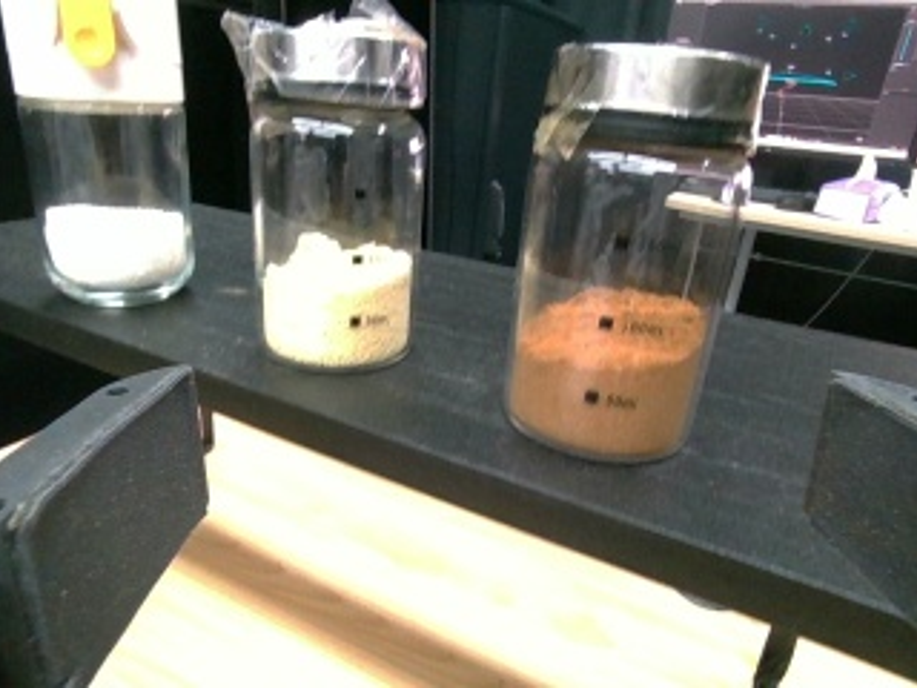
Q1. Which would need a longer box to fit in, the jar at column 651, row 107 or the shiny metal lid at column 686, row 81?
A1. jar

